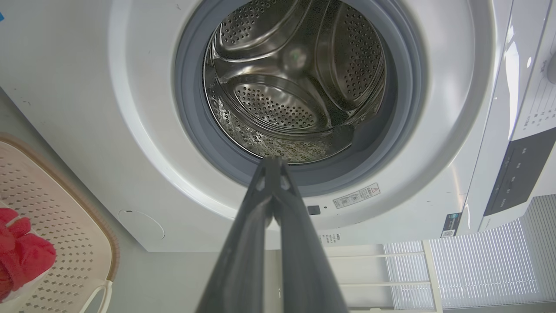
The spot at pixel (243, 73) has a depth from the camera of 68 cm.
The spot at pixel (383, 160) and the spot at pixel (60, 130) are 55 cm apart.
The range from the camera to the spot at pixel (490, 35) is 22 cm.
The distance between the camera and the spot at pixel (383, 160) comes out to 33 cm.
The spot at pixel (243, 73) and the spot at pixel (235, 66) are 3 cm apart.
